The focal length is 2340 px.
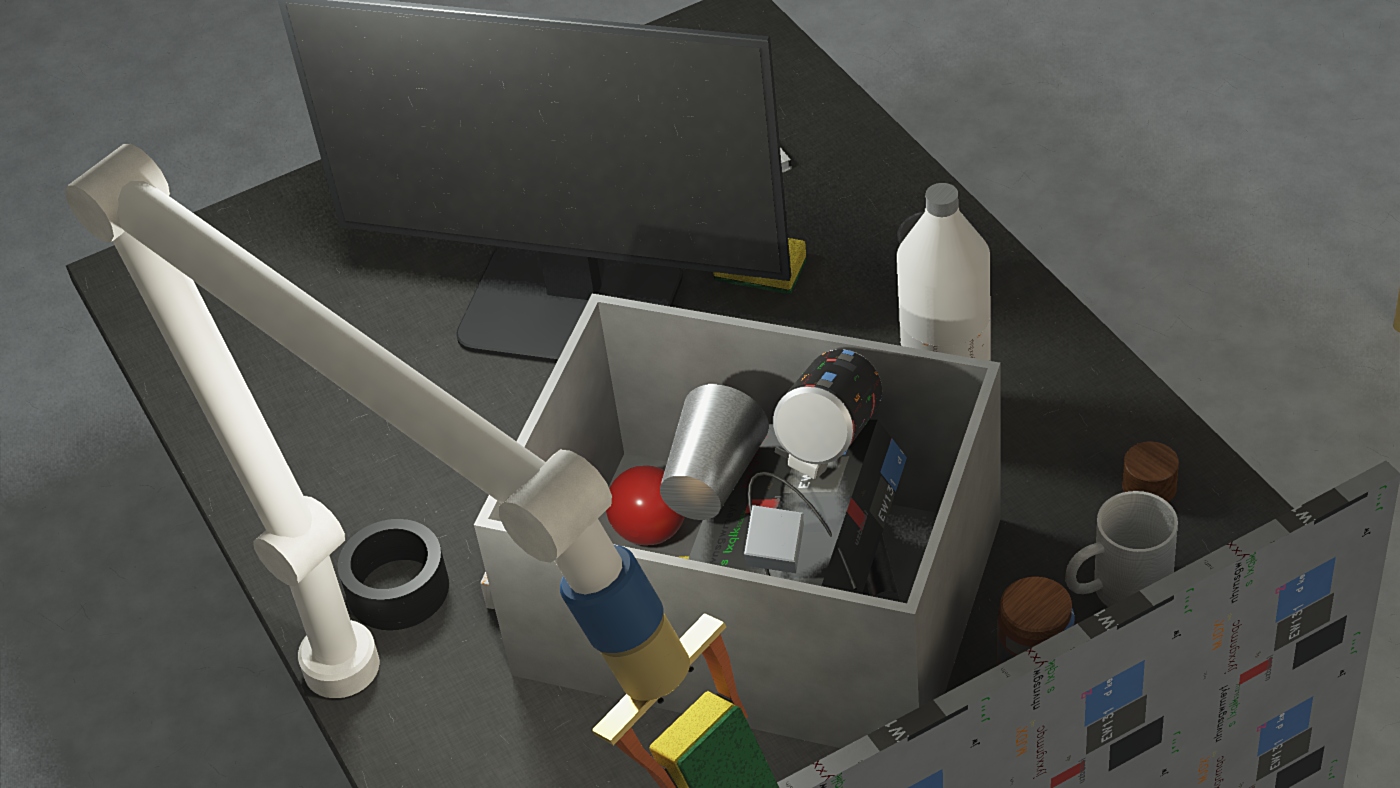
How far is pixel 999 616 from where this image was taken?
6.798 feet

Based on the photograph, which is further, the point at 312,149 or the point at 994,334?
the point at 312,149

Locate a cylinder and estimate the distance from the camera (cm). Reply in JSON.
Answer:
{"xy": [1151, 470], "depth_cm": 226.5}

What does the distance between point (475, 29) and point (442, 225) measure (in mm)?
285

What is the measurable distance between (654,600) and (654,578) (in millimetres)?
308

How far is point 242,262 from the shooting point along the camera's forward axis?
1.799m

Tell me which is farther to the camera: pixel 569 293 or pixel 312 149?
pixel 312 149

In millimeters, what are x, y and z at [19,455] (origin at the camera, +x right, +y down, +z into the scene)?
(-983, 89, 3380)

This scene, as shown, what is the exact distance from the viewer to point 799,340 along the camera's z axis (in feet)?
7.173

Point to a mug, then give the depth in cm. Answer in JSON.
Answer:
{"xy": [1128, 547], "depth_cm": 223.4}

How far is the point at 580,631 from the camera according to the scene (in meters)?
2.124

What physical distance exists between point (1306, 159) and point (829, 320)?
4.411 feet

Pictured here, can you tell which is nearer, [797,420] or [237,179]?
[797,420]

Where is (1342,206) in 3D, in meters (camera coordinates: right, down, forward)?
(0.956, -0.279, 3.482)

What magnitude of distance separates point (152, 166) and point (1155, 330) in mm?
1832

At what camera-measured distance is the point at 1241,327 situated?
10.925 feet

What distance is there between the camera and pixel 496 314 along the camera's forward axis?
2.545 m

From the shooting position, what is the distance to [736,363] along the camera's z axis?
2.239 metres

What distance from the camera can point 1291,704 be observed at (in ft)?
7.435
